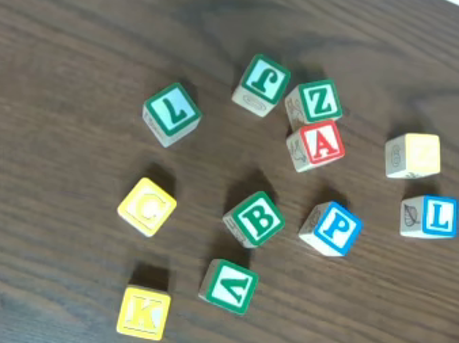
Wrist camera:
From the viewpoint of the camera, is the red-faced cube at [315, 144] to the right or left of the green-faced cube at [170, 111]?
=> right
which way does the red-faced cube at [315, 144] need to move to get to the yellow cube at [145, 206]? left or right?
=> left
Is the yellow cube at [145, 206] too wide to go between the gripper's fingers at their full opening of 7 cm? Answer yes or no.
=> no
Based on the image, is the red-faced cube at [315, 144] more than 5 cm across? Answer yes or no.
=> no
To reach the yellow cube at [145, 206], which vertical direction in the picture must the red-faced cube at [315, 144] travel?
=> down
To land on the green-faced cube at [170, 111], should the yellow cube at [145, 206] move up or down on screen?
=> up
